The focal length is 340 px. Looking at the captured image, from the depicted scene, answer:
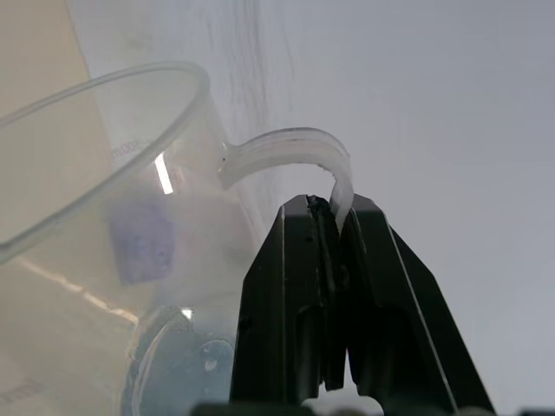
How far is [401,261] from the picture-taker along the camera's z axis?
6.2cm

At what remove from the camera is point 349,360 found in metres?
0.066

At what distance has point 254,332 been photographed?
5.4 centimetres

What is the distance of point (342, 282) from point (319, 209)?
19 mm

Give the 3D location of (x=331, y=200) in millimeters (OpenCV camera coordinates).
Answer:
(12, -1, 77)

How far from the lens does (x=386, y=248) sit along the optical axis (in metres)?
0.063

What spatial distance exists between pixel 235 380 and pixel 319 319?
1.7 cm

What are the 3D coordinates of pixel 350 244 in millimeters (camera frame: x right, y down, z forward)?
(14, 8, 66)

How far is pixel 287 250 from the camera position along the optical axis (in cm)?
6.4

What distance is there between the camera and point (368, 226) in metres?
0.067

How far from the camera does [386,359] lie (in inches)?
2.29

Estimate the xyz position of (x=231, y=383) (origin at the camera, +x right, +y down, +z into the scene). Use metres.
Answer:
(-0.007, 0.028, 0.052)

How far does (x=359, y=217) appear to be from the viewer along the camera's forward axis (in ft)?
0.228

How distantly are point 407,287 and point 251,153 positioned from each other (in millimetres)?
42

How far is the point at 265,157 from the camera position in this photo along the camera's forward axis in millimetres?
76
